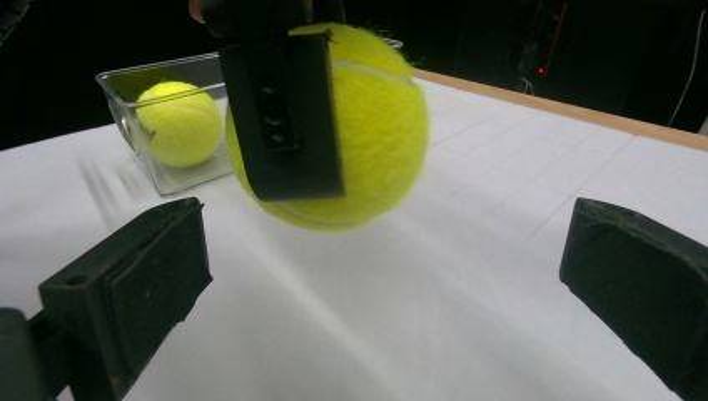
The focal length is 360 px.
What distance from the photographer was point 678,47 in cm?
118.0

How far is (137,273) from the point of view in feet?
0.208

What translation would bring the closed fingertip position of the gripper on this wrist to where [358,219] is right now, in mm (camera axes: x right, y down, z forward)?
(-7, -1, 0)

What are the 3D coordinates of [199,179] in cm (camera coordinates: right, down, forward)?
(-11.7, -1.6, 27.5)

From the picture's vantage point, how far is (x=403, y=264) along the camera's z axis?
0.205 m

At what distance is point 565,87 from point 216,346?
6.002 ft

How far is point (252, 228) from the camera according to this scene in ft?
0.766

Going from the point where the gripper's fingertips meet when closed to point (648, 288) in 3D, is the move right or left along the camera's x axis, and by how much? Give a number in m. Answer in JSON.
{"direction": "right", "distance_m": 0.049}

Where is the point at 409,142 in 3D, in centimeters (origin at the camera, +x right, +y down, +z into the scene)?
(1.7, -1.7, 10.8)

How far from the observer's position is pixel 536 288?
18.9cm

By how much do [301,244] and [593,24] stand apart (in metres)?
1.720

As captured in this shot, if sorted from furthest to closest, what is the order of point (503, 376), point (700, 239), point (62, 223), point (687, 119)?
point (687, 119)
point (62, 223)
point (700, 239)
point (503, 376)

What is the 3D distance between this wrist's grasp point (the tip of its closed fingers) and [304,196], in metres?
0.029

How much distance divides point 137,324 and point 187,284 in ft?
0.055

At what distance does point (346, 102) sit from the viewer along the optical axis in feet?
0.316

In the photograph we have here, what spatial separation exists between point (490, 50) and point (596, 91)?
506 mm

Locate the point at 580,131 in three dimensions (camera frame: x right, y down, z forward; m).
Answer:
(0.219, -0.067, 0.348)

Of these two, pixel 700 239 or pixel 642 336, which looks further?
pixel 700 239

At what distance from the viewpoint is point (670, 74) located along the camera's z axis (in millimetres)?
1214

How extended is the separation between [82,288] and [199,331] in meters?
0.131

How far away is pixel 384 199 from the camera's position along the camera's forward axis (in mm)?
110

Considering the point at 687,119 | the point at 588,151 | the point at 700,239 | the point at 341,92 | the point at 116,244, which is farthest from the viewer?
the point at 687,119

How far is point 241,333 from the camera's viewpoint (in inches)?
6.66

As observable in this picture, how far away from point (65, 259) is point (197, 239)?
186 millimetres

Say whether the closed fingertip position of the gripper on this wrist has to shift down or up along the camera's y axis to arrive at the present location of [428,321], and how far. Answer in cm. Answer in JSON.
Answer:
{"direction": "down", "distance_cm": 5.2}

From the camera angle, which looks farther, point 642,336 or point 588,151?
point 588,151

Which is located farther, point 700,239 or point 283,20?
point 700,239
